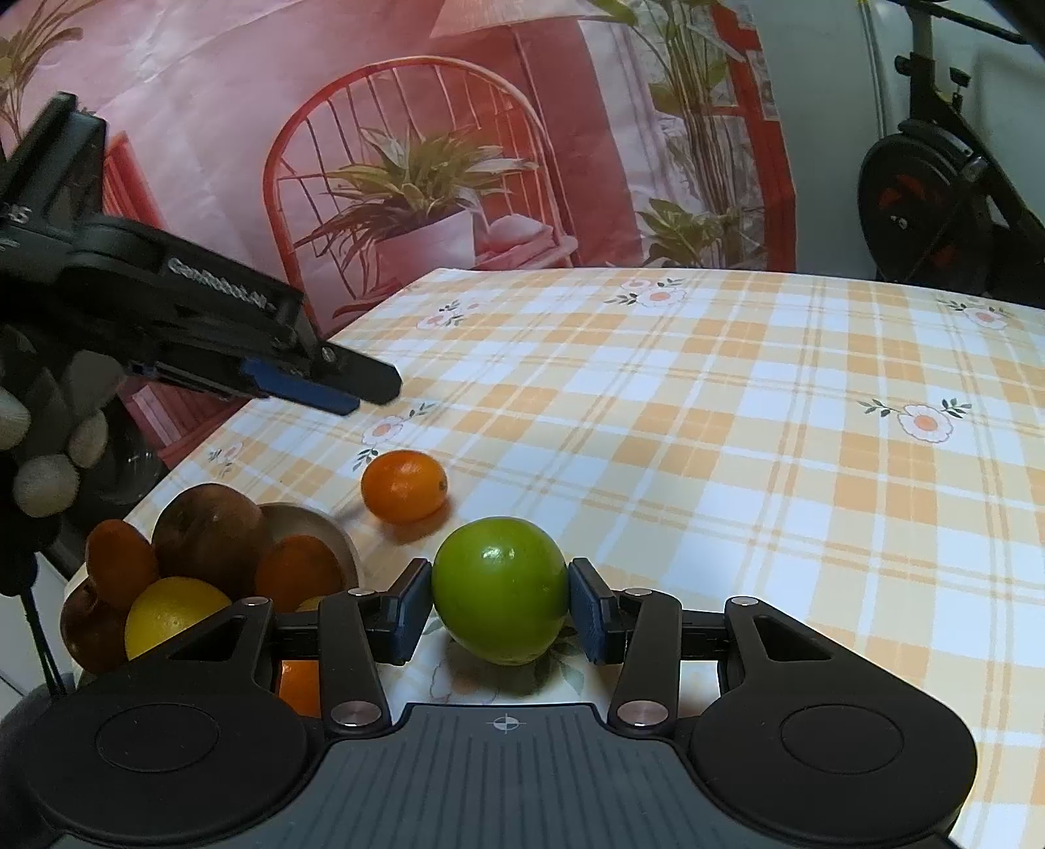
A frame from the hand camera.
**In relation to the fruit bowl near (x=327, y=528), is the green fruit near (x=499, y=606) right or left in the image?**
right

**what's the camera-frame offset from the fruit bowl near (x=327, y=528) to the small orange fruit near (x=403, y=487) (left/right, up/down, forward/back)? In centimeters, please.**
3.3 to the right, 1.8 up and 0.9 forward

**Is the small orange fruit near (x=403, y=487) wider than 9 cm in width?**
no

**With the small orange fruit near (x=403, y=487) as the destination, does the green fruit near (x=499, y=606) travel closer to the camera or farther from the camera?**
farther

